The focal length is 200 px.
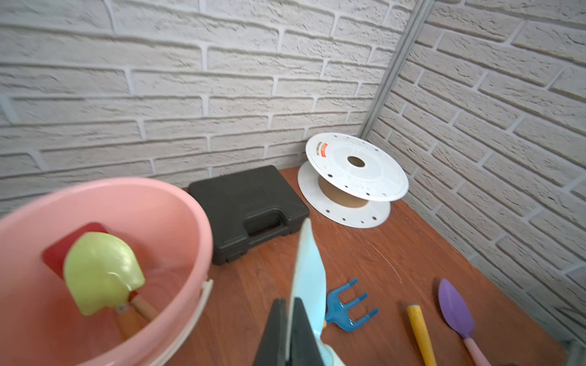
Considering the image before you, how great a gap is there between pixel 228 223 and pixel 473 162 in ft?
2.149

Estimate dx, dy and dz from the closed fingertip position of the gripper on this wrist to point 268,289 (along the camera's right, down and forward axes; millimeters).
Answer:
(-40, 133, 305)

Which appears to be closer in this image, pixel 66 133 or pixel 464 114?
pixel 66 133

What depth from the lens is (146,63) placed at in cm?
37.4

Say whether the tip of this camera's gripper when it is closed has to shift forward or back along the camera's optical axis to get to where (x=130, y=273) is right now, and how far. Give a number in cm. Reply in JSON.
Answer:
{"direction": "forward", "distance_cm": 19.5}

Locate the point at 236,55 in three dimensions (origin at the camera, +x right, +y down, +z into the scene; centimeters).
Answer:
(-11.0, -26.5, 43.7)

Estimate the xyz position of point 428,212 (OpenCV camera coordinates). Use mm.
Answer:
(467, 74, 682)

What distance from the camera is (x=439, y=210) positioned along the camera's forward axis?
2.142 feet

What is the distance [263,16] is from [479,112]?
0.574 meters

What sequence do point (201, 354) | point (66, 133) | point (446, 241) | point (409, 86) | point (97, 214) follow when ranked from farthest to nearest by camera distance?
1. point (409, 86)
2. point (446, 241)
3. point (66, 133)
4. point (201, 354)
5. point (97, 214)

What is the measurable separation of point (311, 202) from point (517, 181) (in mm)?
499

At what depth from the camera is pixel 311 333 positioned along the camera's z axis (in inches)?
2.73

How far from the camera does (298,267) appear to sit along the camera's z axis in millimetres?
94

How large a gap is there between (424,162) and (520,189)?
22.5 cm

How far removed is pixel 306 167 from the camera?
68.1 centimetres

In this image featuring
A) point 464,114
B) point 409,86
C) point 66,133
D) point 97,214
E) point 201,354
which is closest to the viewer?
point 97,214

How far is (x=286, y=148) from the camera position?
68.0cm

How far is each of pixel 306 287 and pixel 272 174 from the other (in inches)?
17.44

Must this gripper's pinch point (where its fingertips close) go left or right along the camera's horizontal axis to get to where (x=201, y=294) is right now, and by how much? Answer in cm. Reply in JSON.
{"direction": "left", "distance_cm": 9.5}

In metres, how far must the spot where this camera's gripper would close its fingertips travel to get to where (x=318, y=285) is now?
0.025

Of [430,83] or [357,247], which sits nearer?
[357,247]

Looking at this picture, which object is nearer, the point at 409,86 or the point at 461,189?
the point at 461,189

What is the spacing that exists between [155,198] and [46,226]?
114 mm

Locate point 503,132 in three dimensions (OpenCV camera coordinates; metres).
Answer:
(0.524, -0.129, 0.499)

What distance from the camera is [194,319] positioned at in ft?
0.710

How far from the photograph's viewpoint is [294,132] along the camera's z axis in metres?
0.654

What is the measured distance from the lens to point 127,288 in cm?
28.6
